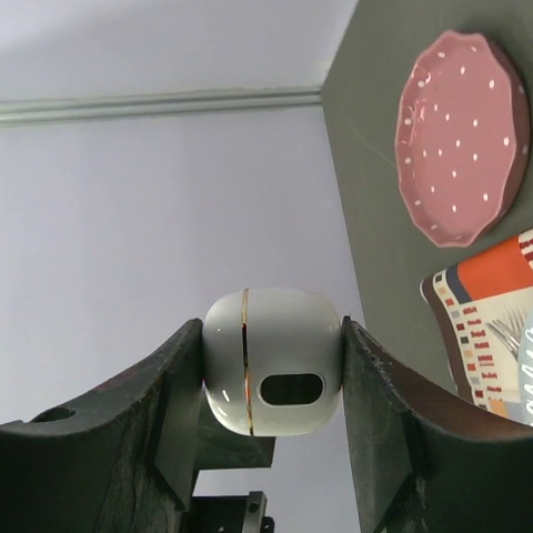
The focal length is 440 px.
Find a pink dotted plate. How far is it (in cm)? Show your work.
Position in the image: (463, 111)
Edges: (450, 245), (474, 35)
Size in the image = √((474 − 450)² + (245 − 35)²) = 211 px
Actual size ≈ 18.6 cm
Distance from the camera = focal length × actual size ÷ size in the image = 440 × 18.6 ÷ 211 = 38.8 cm
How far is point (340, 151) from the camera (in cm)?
75.6
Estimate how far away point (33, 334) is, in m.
0.697
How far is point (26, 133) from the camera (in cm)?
76.2
